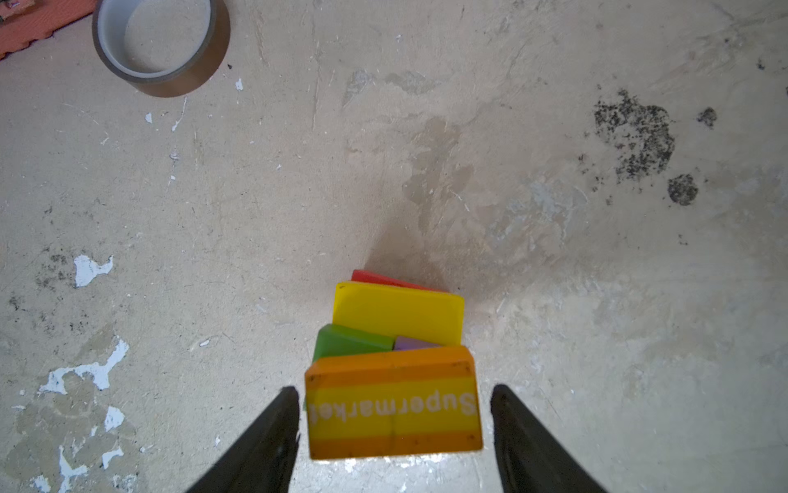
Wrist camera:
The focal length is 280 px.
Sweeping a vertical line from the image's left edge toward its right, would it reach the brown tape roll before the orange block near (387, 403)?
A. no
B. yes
B
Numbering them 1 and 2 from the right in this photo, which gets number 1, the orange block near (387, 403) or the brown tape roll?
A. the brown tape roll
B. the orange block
B
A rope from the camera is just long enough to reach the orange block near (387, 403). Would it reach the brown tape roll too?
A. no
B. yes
A
